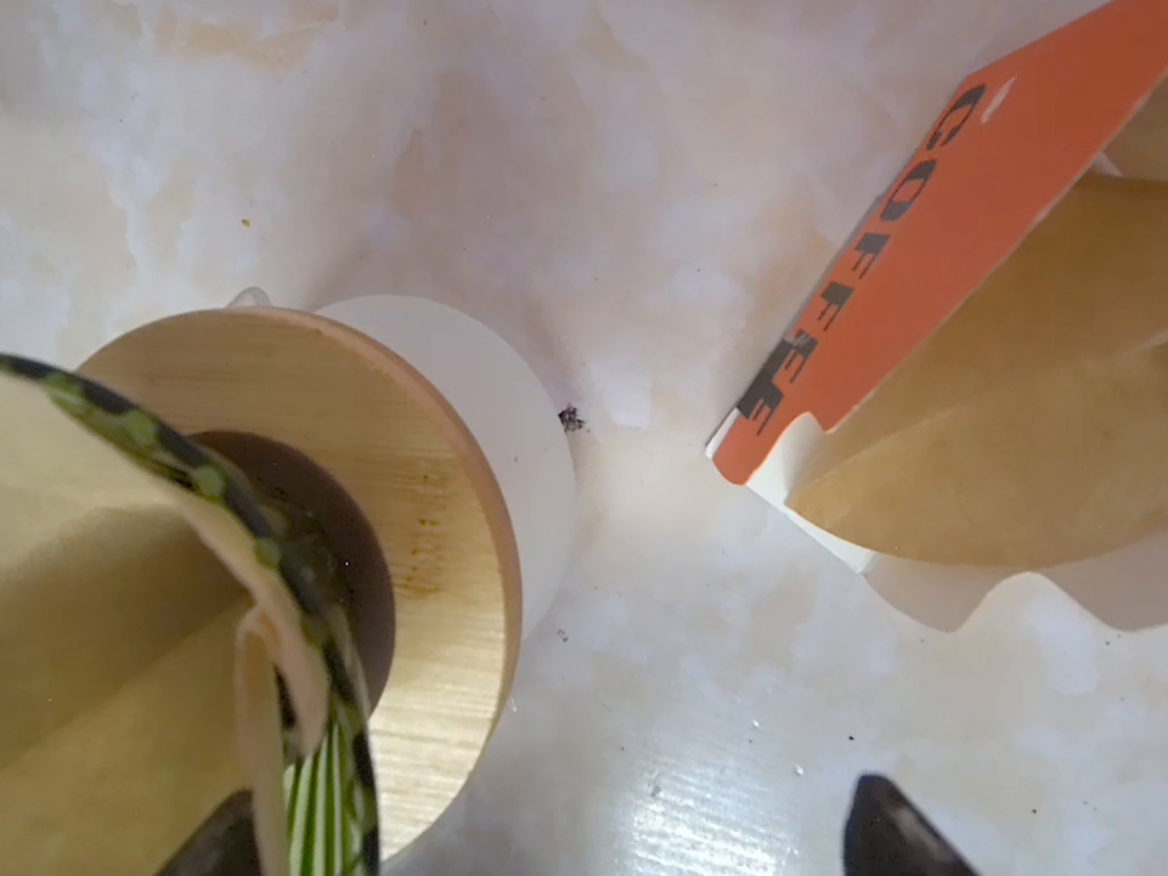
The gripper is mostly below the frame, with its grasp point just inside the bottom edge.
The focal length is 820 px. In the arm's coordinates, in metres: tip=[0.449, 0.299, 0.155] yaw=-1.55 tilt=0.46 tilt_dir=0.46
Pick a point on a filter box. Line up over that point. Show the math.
Filter box: at (1065, 176)
Spot straight below the gripper: (649, 527)
Offset right in the image ≈ 0.063 m
Offset up in the image ≈ 0.072 m
Image right, in the arm's axes = (cos(yaw), sin(yaw)) = (cos(-1.55), sin(-1.55)) = (0.021, -1.000)
Image up, in the arm's axes = (-sin(yaw), cos(yaw)) = (1.000, 0.021)
Move = offset right * image right + offset up * image up = 0.063 * (0.021, -1.000) + 0.072 * (1.000, 0.021) = (0.073, -0.061) m
Target = tip + move = (0.449, 0.299) + (0.073, -0.061) = (0.522, 0.238) m
Distance to move = sqrt(0.073^2 + (-0.061)^2) = 0.095 m
Lined up already (within 0.02 m)? 0.095 >= 0.02, so no
